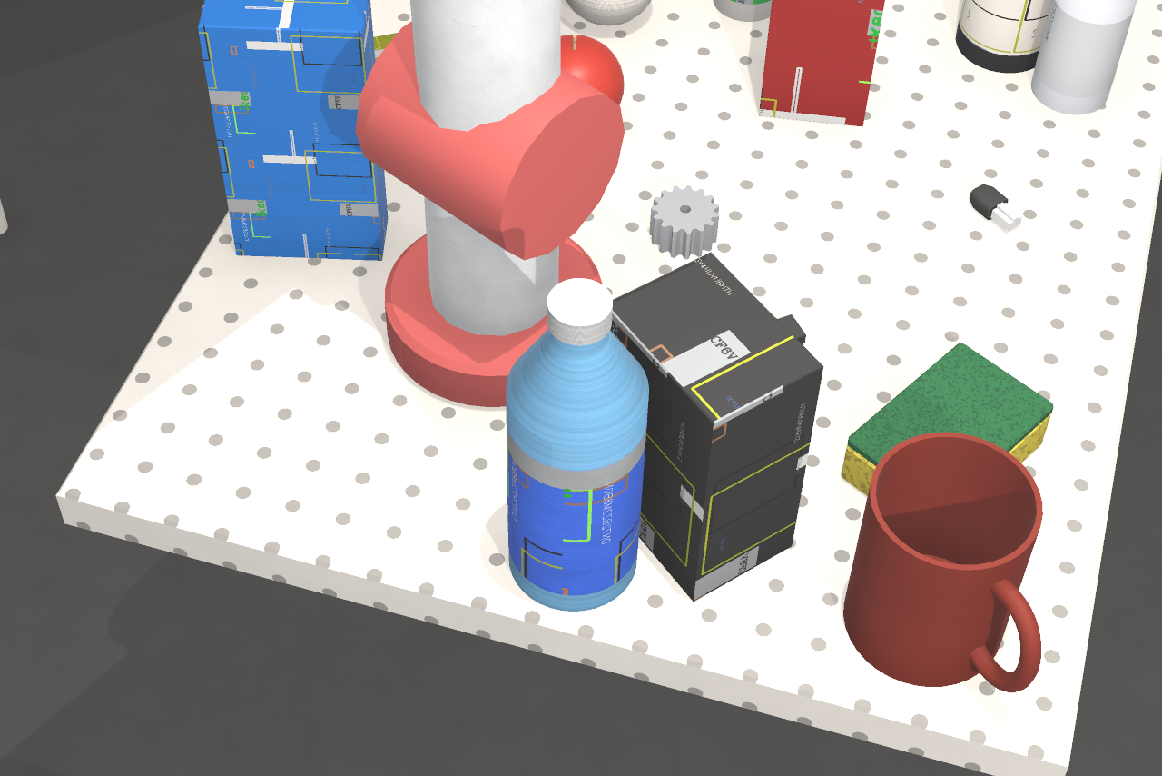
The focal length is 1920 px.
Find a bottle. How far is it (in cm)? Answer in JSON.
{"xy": [576, 454], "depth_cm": 90.2}
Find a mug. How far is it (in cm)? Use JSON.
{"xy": [938, 601], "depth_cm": 92.0}
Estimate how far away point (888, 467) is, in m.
0.948
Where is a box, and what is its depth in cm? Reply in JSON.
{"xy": [294, 125], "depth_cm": 108.2}
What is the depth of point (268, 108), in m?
1.073
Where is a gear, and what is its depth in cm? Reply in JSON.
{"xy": [684, 222], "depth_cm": 116.0}
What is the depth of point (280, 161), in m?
1.103
